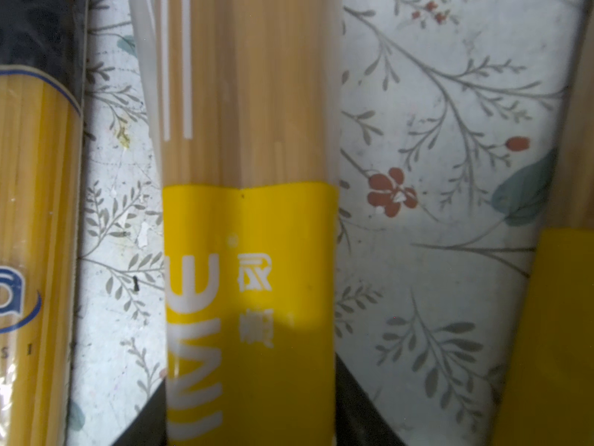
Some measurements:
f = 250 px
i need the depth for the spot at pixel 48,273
Somewhere near 8.6 centimeters.
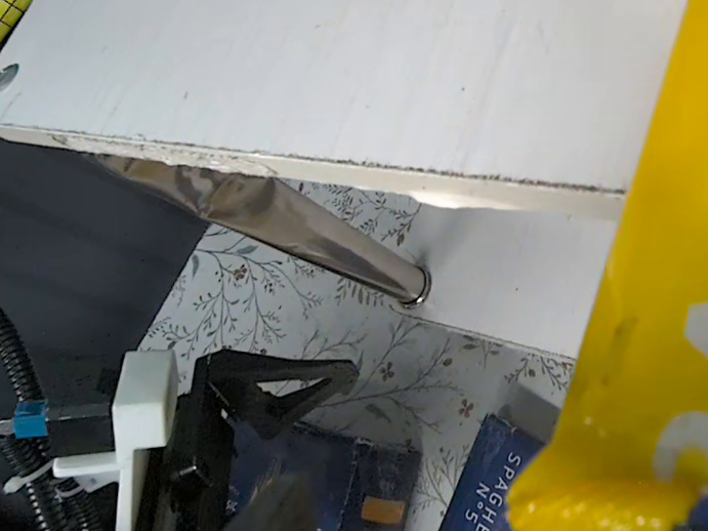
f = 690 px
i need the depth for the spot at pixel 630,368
Somewhere near 8.7 centimeters.
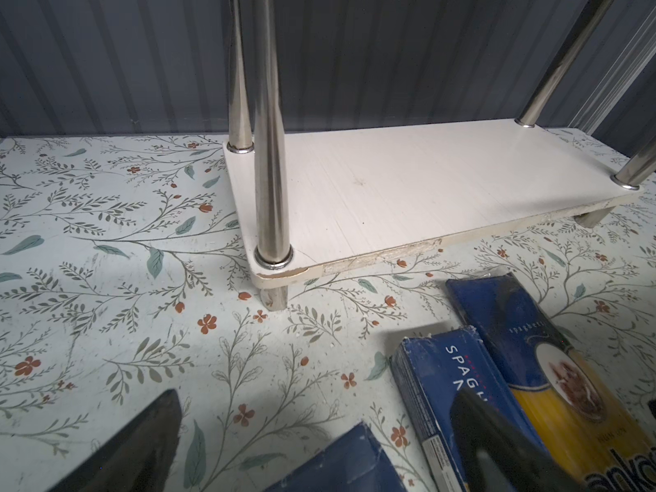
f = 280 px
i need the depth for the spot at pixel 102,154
Somewhere near 37.6 centimeters.
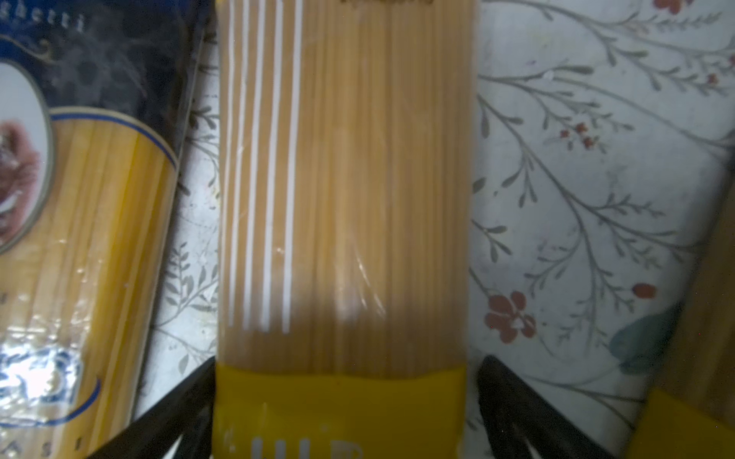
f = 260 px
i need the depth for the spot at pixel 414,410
Somewhere near 6.9 centimeters.
